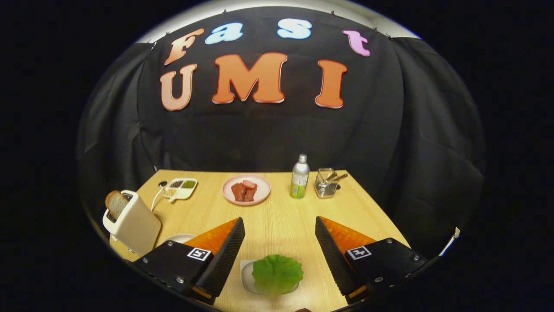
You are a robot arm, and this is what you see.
(1) How far back from the lens is pixel (366, 69)?
[A] 54 centimeters
[B] 38 centimeters
Solution: A
(2) How far back from the lens is pixel (227, 184)?
[A] 34 centimeters
[B] 57 centimeters
Solution: B
(3) How far back from the lens is the white plate at (179, 238)?
[A] 13 centimeters
[B] 27 centimeters
Solution: B
(4) How far back from the lens is pixel (294, 91)?
[A] 196 centimeters
[B] 350 centimeters
[C] 110 centimeters
[D] 62 centimeters
Solution: D
